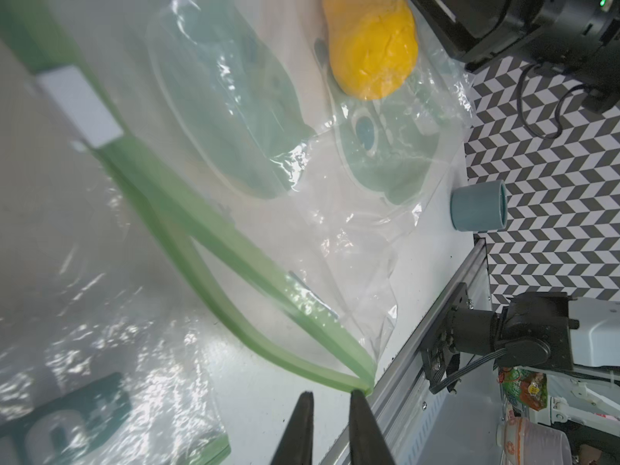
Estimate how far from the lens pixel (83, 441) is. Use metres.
0.102 metres or so.

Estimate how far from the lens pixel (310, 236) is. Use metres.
0.200 metres or so.

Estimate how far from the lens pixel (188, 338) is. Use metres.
0.136 metres or so.

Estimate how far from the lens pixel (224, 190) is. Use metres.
0.146 metres or so.

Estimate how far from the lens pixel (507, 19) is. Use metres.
0.183 metres or so.

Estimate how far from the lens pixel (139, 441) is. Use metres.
0.116 metres or so.

